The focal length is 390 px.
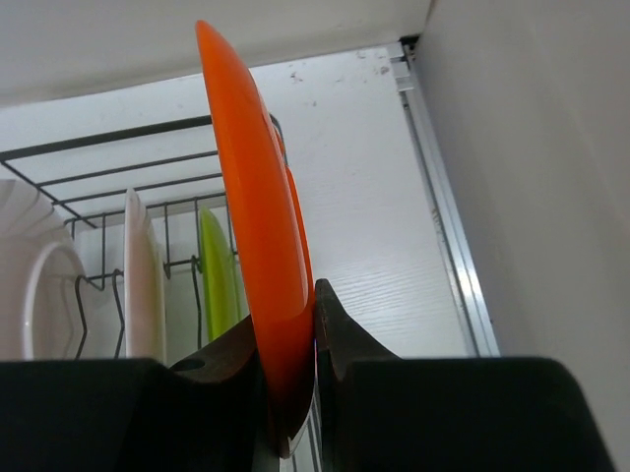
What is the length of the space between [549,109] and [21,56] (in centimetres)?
48.6

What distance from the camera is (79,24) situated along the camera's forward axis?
36.7cm

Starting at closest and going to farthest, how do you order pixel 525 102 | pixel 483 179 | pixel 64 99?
pixel 525 102 → pixel 483 179 → pixel 64 99

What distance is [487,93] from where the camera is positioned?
33.7 centimetres

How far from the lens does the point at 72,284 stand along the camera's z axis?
0.914 ft

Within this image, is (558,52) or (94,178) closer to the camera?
(558,52)

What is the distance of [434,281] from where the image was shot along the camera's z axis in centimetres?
36.0

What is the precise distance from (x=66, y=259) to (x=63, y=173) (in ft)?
0.63

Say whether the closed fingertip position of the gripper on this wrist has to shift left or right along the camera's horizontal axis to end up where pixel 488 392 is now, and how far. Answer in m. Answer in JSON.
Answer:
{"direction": "right", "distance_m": 0.019}

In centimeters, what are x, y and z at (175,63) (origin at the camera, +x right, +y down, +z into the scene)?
(-15.9, -19.8, 43.5)

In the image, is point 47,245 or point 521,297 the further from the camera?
point 521,297

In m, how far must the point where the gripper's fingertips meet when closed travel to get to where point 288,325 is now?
0.06

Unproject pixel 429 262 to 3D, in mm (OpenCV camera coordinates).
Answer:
(106, 22, 366)

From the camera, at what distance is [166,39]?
40.3 centimetres

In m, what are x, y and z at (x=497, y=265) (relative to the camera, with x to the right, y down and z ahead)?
(0.168, 0.025, 0.359)

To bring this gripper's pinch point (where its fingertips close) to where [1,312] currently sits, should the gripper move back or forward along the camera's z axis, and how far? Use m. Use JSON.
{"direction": "forward", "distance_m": 0.049}

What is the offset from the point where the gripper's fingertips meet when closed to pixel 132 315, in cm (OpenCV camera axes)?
(-8.7, 1.9, 4.3)

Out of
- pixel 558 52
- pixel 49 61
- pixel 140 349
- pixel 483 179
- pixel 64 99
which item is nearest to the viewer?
pixel 140 349

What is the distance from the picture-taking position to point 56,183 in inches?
15.37

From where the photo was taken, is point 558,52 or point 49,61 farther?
point 49,61

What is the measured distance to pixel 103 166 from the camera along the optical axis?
1.352 ft

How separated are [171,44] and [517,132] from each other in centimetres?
35.1

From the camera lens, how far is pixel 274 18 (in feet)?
1.31

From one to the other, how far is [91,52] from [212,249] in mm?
313

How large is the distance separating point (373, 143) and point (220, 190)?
16.6 centimetres

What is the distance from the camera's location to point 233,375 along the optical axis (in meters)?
0.06

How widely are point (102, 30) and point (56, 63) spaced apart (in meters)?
0.07
